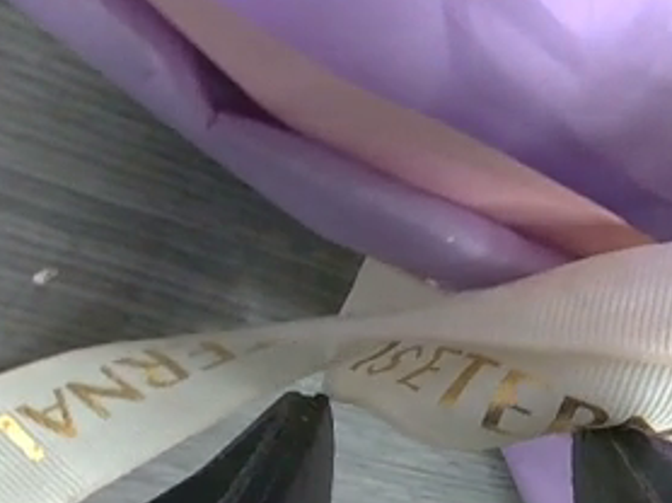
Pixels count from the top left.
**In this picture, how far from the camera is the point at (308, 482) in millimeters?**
128 mm.

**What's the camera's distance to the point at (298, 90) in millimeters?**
105 mm.

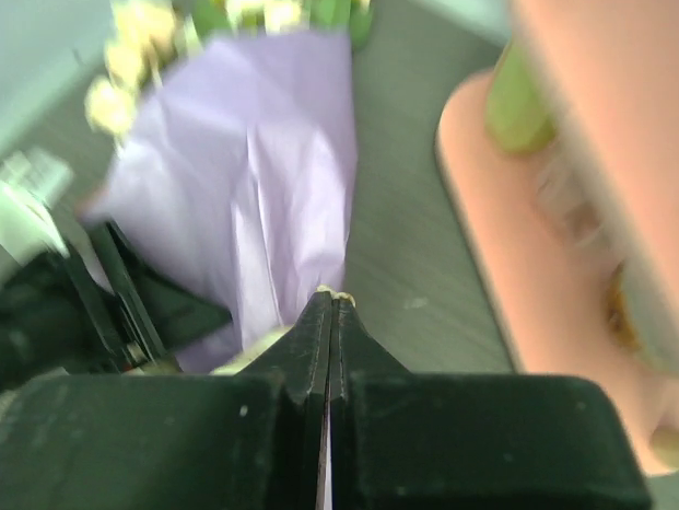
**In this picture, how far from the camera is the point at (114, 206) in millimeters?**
311 mm.

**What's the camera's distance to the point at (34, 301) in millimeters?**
245 mm.

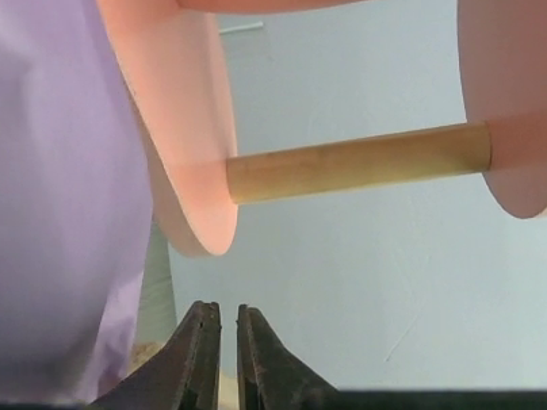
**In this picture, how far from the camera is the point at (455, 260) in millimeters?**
792 mm.

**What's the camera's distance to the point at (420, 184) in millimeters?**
805 mm.

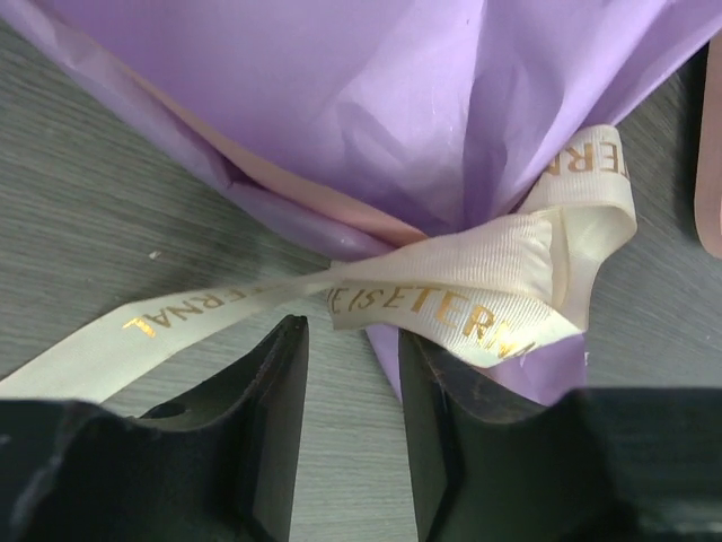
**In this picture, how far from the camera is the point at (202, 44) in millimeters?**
128 mm.

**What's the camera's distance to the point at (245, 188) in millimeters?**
104 mm.

